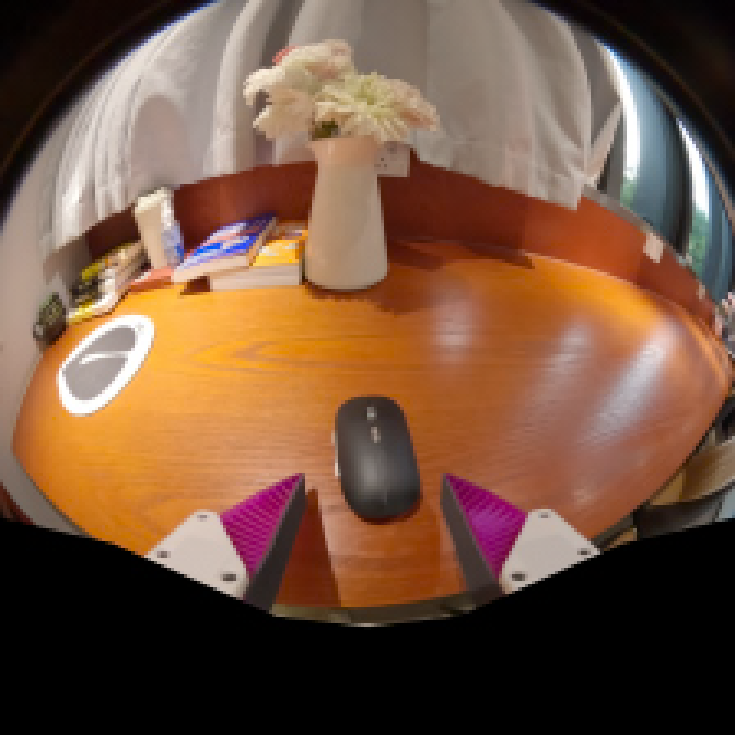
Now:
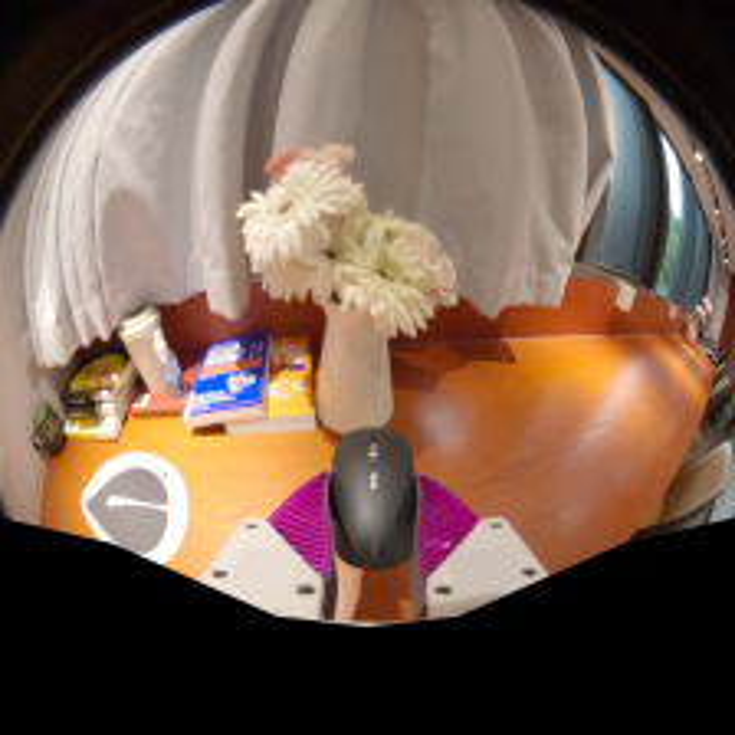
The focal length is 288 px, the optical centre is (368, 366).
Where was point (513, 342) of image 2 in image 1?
[534, 257]
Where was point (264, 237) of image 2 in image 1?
[258, 80]
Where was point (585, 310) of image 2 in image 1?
[611, 246]
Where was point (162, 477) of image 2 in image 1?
[136, 329]
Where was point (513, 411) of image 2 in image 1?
[527, 302]
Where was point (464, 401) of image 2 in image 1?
[470, 283]
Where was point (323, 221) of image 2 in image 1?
[307, 68]
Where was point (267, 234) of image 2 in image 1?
[260, 78]
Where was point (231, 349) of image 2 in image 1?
[235, 227]
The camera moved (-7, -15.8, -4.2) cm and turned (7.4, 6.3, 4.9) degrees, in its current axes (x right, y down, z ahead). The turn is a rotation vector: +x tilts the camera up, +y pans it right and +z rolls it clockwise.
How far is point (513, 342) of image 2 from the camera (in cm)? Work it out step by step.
Match in image 1: (534, 257)
Lens distortion: too large to triangulate
Depth ≈ 69.9 cm
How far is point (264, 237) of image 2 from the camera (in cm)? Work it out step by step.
Match in image 1: (258, 80)
Lens distortion: too large to triangulate
Depth ≈ 21.9 cm
